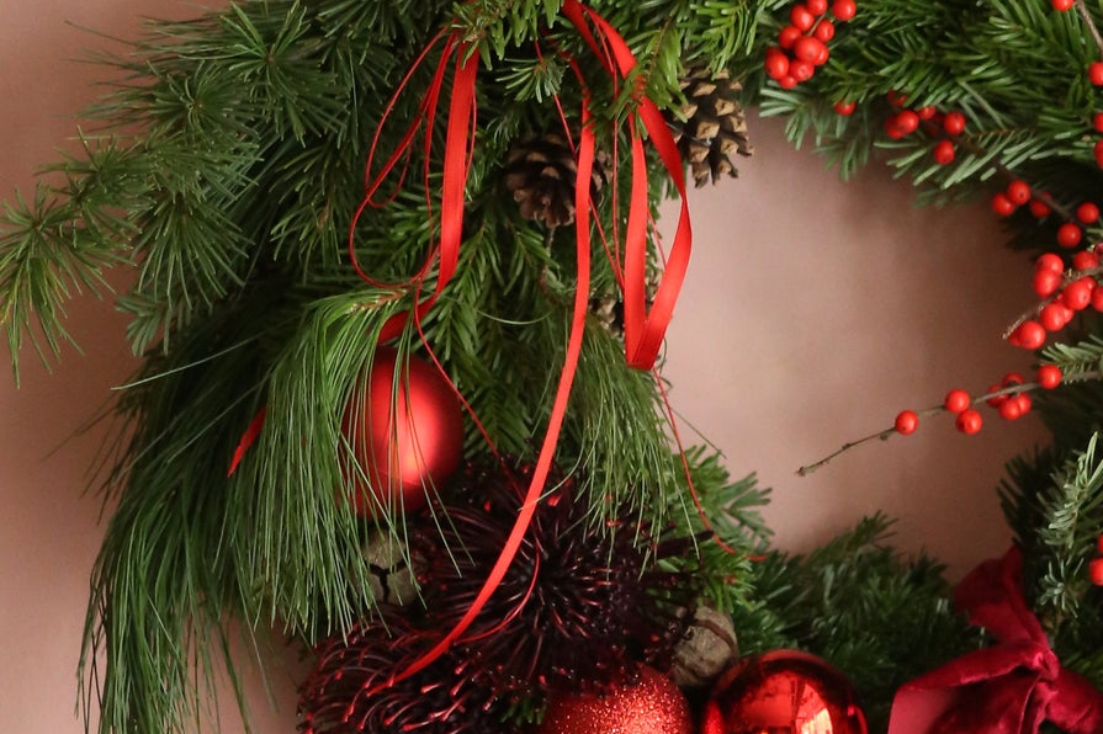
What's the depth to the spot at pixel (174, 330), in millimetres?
848 mm

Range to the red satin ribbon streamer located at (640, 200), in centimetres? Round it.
80 cm

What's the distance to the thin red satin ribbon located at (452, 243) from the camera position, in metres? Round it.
0.78 m

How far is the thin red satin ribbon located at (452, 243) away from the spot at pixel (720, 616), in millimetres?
167 mm

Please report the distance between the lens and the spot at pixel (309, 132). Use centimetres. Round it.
84 cm

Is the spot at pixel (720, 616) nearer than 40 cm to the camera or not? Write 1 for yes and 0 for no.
0

